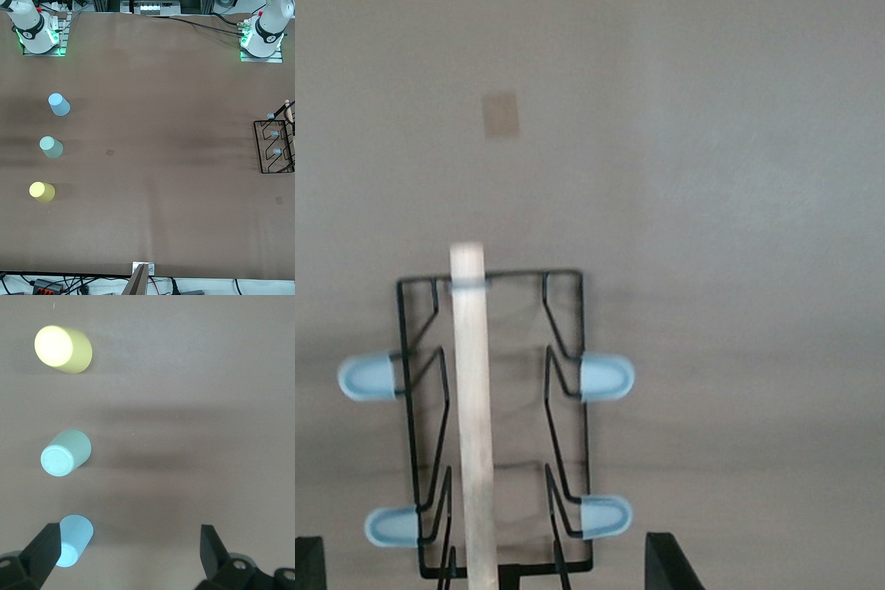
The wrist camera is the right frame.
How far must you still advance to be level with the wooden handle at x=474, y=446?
6.9 centimetres
